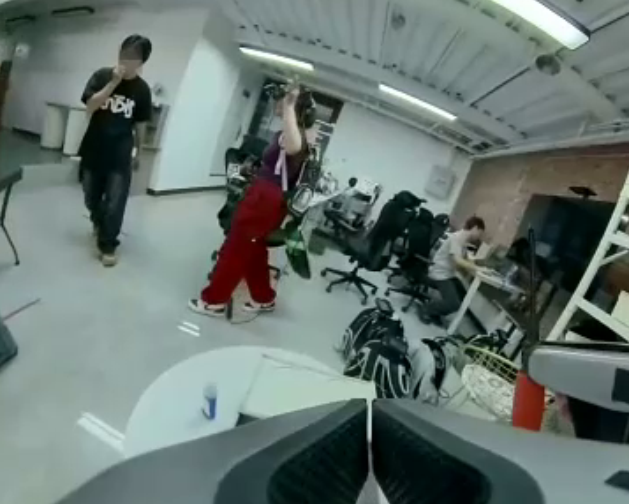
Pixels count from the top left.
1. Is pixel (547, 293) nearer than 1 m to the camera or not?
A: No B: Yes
A: No
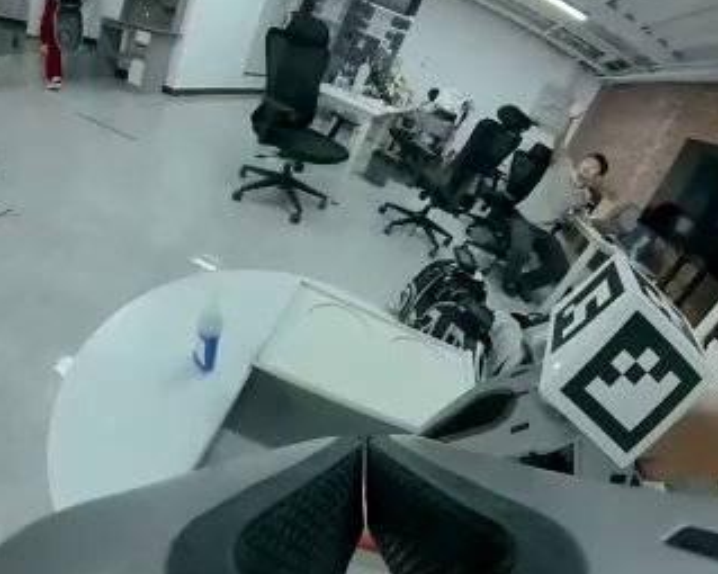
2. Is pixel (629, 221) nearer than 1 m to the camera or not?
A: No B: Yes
A: No
